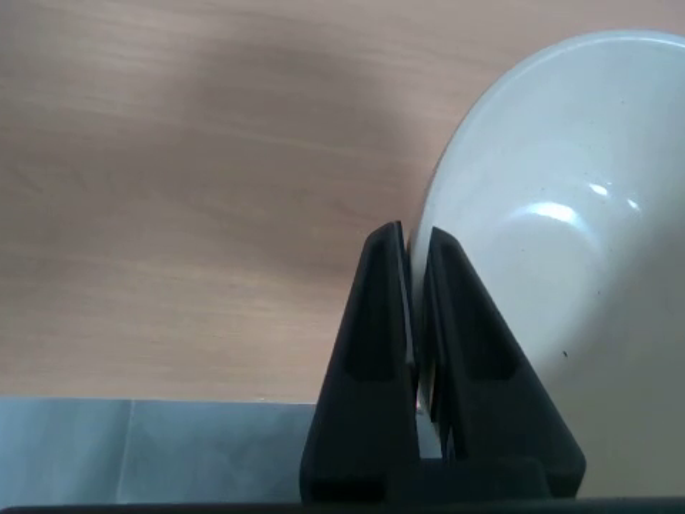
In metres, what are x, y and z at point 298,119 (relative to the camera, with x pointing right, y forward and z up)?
(-0.026, 0.290, 0.085)

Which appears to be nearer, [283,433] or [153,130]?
[153,130]

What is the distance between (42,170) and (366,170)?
17.8 cm

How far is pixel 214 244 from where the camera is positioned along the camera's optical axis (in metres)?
0.27

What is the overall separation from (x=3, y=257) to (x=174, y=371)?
0.10m

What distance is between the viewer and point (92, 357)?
9.66 inches

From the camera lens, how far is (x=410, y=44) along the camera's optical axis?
0.31 meters

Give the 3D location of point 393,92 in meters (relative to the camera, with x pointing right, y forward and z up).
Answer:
(0.033, 0.303, 0.107)

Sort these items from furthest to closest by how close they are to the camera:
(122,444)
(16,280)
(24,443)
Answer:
1. (122,444)
2. (24,443)
3. (16,280)

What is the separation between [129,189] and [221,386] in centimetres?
12.0

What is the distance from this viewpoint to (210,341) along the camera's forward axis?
10.11 inches

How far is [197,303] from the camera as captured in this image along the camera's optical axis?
0.853ft

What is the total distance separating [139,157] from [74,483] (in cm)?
58.0

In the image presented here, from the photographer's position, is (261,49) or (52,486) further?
(52,486)

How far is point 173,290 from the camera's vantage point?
259mm

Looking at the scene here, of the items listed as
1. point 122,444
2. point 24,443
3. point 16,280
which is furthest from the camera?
point 122,444

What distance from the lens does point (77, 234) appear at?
25.7cm

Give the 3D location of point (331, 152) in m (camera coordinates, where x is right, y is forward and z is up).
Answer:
(-0.006, 0.290, 0.065)

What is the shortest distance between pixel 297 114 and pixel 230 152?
0.05 meters

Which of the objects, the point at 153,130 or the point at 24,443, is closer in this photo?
the point at 153,130

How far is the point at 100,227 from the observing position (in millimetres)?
259

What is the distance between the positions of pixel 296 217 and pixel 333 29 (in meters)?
0.13

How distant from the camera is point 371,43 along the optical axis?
30.8 cm
